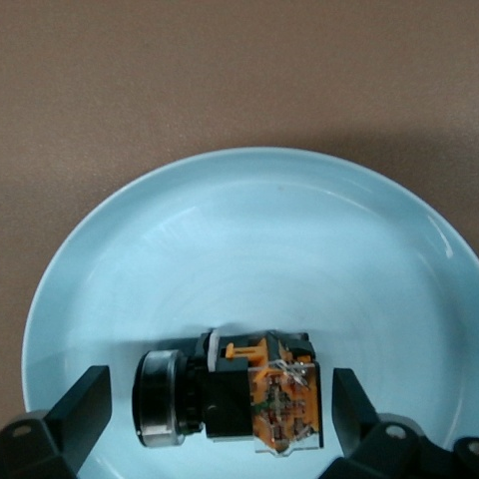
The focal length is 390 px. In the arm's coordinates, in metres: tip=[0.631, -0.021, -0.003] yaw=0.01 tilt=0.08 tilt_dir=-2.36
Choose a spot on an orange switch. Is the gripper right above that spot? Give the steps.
Orange switch: pixel (242, 400)
Spot straight below the gripper: (221, 390)
Error right in the image ≈ 0.011 m
Error up in the image ≈ 0.011 m, after correcting for the viewing angle (in raw pixels, the point is below the landing spot)
Image right, in the arm's axes = (cos(yaw), sin(yaw)) = (cos(0.01), sin(0.01)) = (1.000, 0.010)
Image up, in the arm's axes = (-sin(yaw), cos(yaw)) = (-0.010, 1.000)
Move = error right × image right + error up × image up = 0.011 × (1.000, 0.010) + 0.011 × (-0.010, 1.000) = (0.011, 0.011) m
Target = tip + move = (0.631, -0.021) + (0.011, 0.011) = (0.642, -0.010) m
Length of the move = √(0.011² + 0.011²) = 0.016 m
Lined up (within 0.02 m)? 0.016 < 0.02, so yes
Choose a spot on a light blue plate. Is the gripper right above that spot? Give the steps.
Light blue plate: pixel (271, 239)
Spot straight below the gripper: (221, 390)
Error right in the image ≈ 0.022 m
Error up in the image ≈ 0.065 m
Image right, in the arm's axes = (cos(yaw), sin(yaw)) = (cos(0.01), sin(0.01)) = (1.000, 0.010)
Image up, in the arm's axes = (-sin(yaw), cos(yaw)) = (-0.010, 1.000)
Move = error right × image right + error up × image up = 0.022 × (1.000, 0.010) + 0.065 × (-0.010, 1.000) = (0.021, 0.065) m
Target = tip + move = (0.631, -0.021) + (0.021, 0.065) = (0.652, 0.044) m
Length of the move = √(0.021² + 0.065²) = 0.068 m
Lined up (within 0.02 m)? 0.068 ≥ 0.02, so no
